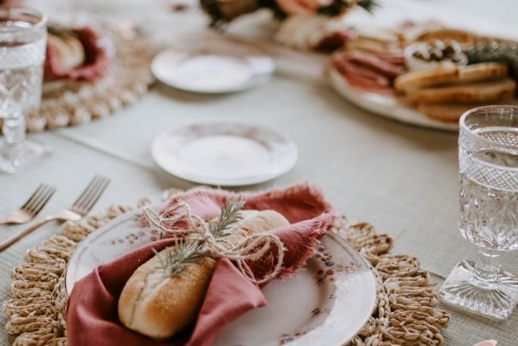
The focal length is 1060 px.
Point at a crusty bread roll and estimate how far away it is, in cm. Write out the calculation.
Pixel: (182, 289)
Endpoints: (124, 325), (278, 213)
Size in pixels = sqrt((278 - 124)^2 + (325 - 213)^2) = 190 px
Physical size: about 15.3 cm
Depth = focal length * physical size / size in pixels = 1060 * 15.3 / 190 = 85.4 cm
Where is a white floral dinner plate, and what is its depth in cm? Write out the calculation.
Pixel: (274, 325)
Endpoints: (67, 264), (361, 325)
Size in pixels = sqrt((361 - 67)^2 + (325 - 264)^2) = 300 px
Physical size: about 25.7 cm
Depth = focal length * physical size / size in pixels = 1060 * 25.7 / 300 = 90.8 cm
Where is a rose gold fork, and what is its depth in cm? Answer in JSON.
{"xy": [61, 216], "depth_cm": 107.9}
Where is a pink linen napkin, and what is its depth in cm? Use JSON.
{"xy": [220, 308], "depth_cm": 84.1}
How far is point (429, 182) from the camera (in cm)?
120.5
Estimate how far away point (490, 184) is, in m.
0.93
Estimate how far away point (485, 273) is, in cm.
98.5
